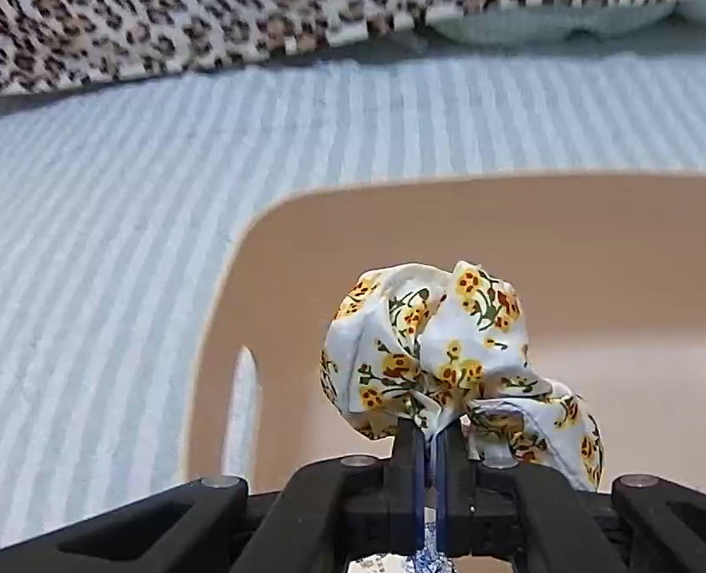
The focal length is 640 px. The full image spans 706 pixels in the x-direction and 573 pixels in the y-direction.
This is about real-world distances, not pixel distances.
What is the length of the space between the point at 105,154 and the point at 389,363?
49.9 centimetres

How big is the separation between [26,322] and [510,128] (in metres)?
0.41

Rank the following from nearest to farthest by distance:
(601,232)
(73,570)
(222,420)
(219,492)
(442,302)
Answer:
1. (73,570)
2. (219,492)
3. (442,302)
4. (222,420)
5. (601,232)

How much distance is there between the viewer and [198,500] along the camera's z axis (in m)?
0.09

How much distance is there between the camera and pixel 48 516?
0.29 metres

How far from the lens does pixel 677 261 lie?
0.980 ft

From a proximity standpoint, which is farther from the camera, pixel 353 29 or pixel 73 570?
pixel 353 29

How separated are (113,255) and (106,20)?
0.31 meters

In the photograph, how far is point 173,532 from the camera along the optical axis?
0.261 feet

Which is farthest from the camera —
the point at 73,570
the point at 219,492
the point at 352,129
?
the point at 352,129

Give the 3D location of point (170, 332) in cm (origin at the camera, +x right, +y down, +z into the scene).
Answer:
(-11.1, 2.8, 37.6)

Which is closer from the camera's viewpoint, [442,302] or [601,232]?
[442,302]

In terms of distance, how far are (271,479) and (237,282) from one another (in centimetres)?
8.4

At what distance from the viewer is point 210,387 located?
0.708 feet

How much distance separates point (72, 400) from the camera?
1.124 ft

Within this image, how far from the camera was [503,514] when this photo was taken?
3.58 inches

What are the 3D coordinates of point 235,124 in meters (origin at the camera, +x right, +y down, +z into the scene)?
(-0.109, -0.146, 0.563)

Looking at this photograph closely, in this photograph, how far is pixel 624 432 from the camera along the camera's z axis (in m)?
0.30

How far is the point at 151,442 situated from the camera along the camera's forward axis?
0.32 meters

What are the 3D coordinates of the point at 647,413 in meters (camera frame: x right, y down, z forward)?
(0.152, 0.067, 0.303)

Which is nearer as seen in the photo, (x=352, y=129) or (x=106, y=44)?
(x=352, y=129)

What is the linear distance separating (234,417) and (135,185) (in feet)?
1.08

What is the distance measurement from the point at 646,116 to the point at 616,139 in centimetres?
5.6
